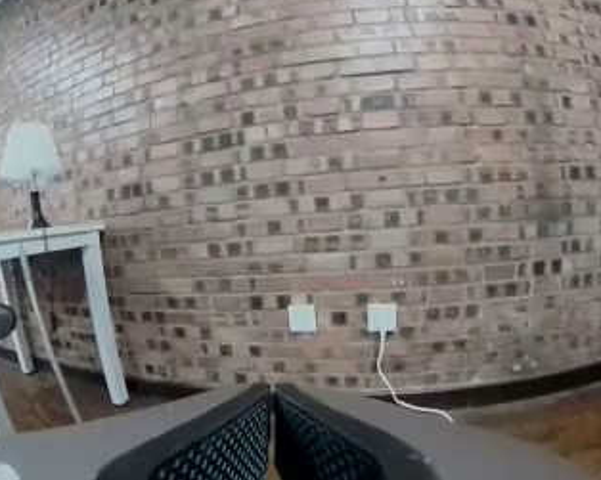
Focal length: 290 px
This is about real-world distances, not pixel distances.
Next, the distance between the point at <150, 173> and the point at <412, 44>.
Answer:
97.9 cm
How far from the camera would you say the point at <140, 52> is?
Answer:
89.3 cm
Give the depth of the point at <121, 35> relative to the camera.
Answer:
89.4 cm
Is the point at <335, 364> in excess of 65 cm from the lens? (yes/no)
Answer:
yes
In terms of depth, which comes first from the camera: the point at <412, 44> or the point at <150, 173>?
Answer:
the point at <412, 44>
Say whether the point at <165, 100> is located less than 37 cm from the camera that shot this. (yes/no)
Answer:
no
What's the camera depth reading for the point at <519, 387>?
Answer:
84.2 cm
